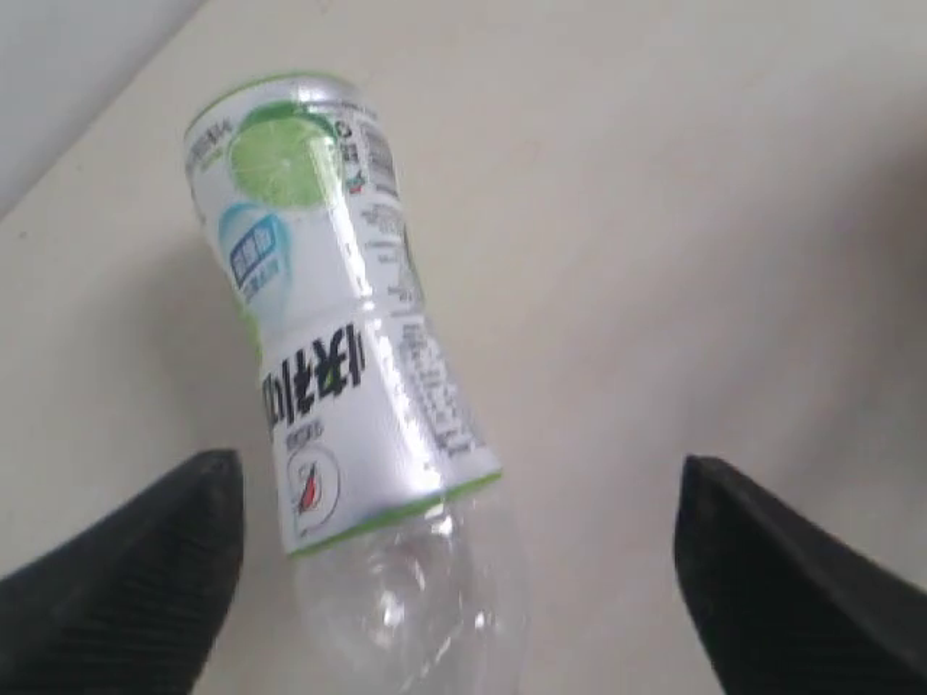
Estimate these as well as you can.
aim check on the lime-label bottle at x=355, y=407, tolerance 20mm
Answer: No.
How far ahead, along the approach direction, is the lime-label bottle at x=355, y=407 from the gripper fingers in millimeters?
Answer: 75
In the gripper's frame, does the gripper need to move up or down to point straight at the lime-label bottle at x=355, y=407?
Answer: down
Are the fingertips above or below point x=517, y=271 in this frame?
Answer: Below.
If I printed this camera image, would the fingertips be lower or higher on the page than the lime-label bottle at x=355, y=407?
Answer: Lower.
